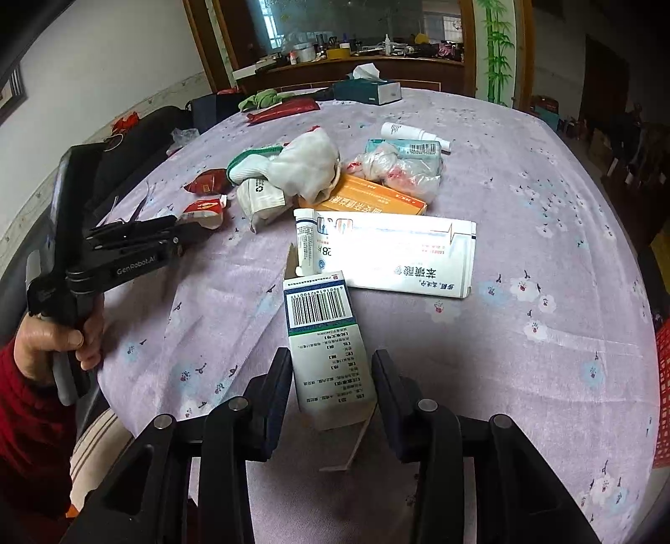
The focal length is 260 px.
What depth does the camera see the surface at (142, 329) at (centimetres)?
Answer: 18.5 centimetres.
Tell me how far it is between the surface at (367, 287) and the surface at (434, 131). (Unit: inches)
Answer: 13.3 inches.
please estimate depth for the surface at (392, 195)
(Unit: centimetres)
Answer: 19.7 centimetres.
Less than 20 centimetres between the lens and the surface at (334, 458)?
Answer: Yes.
